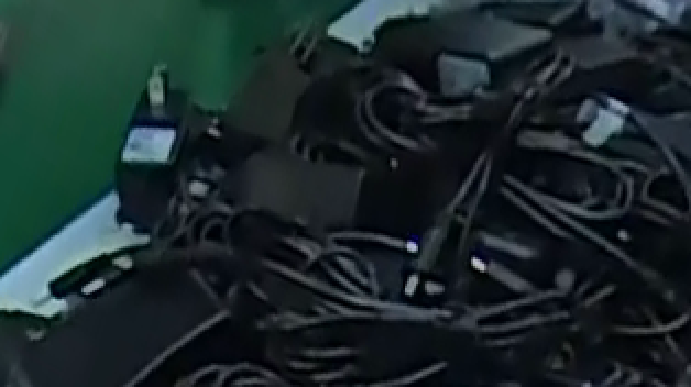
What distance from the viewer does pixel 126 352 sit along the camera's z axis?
467mm

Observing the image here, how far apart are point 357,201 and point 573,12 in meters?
0.343

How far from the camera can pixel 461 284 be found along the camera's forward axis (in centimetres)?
47.1

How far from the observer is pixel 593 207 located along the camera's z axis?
51.3 centimetres

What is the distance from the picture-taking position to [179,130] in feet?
2.226

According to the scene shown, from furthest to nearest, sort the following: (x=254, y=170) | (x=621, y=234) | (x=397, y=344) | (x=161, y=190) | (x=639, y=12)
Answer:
(x=639, y=12)
(x=161, y=190)
(x=254, y=170)
(x=621, y=234)
(x=397, y=344)

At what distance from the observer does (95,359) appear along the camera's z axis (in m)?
0.466

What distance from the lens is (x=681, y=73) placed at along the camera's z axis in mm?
746

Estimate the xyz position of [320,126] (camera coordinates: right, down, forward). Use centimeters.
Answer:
(-1.1, -2.8, 60.9)

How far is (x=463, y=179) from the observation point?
519mm

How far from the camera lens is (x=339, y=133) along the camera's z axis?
0.607 m

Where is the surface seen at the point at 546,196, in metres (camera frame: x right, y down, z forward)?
(0.070, 0.001, 0.510)

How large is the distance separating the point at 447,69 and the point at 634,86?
0.474 ft

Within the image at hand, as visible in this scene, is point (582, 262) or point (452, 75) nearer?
point (582, 262)

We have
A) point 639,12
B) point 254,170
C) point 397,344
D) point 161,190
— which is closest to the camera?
point 397,344

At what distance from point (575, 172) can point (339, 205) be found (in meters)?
0.093

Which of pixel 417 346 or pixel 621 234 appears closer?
pixel 417 346

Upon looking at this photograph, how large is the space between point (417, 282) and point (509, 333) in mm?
43

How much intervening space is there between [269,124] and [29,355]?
232 mm

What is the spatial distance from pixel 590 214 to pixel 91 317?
17.8 cm

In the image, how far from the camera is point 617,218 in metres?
0.510

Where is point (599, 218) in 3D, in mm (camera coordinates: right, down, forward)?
(88, 9, 510)

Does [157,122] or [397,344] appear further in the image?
[157,122]
